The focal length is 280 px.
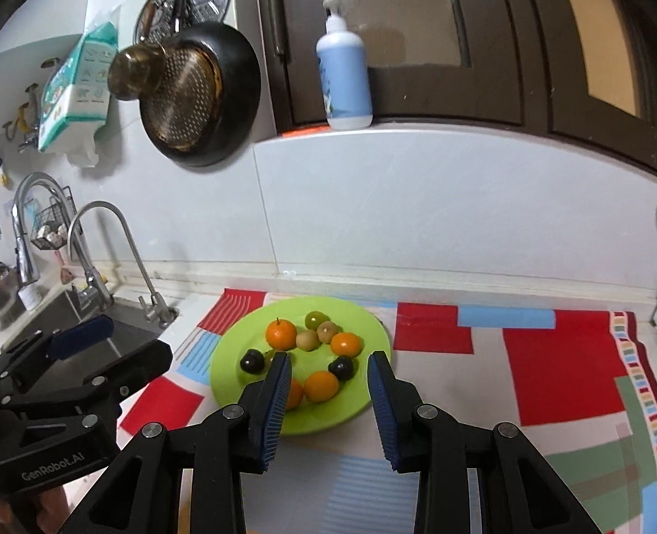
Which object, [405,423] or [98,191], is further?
[98,191]

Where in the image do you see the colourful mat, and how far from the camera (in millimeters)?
(551, 371), 243 millimeters

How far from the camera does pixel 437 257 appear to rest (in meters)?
0.354

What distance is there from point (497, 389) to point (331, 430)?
190 mm

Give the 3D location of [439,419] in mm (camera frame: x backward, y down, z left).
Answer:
(-72, 46, -35)

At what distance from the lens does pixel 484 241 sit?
0.321m

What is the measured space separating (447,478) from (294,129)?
16.91 inches

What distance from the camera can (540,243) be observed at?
0.964ft

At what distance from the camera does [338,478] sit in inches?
7.68

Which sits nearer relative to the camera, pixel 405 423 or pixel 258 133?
pixel 405 423

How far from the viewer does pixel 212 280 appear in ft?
1.577

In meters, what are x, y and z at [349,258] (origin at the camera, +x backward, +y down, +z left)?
(-0.395, -0.012, -0.029)

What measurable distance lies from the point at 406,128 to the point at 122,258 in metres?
0.696

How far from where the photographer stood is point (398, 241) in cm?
36.0

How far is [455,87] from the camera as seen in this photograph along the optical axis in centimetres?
29.1

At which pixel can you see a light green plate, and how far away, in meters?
[235,362], 0.321 meters

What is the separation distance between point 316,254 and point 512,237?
279 millimetres

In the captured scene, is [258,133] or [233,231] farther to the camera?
[233,231]

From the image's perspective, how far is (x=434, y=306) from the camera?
36.3 cm
